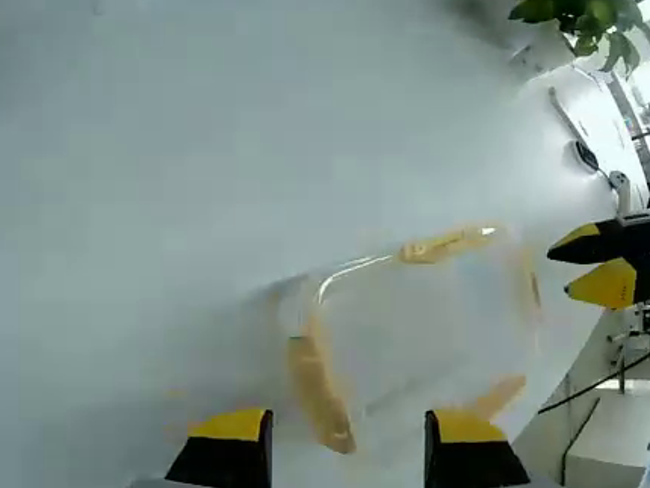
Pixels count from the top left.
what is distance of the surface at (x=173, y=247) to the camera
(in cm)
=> Approximately 18.8 centimeters.
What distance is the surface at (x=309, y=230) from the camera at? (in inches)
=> Approximately 8.9 inches.
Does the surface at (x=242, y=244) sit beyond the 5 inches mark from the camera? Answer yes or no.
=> Yes.
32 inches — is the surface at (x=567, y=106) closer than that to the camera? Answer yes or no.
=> Yes.
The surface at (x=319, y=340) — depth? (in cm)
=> Approximately 21.2 centimeters.
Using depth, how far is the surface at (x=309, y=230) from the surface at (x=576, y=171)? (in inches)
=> Approximately 21.0 inches.
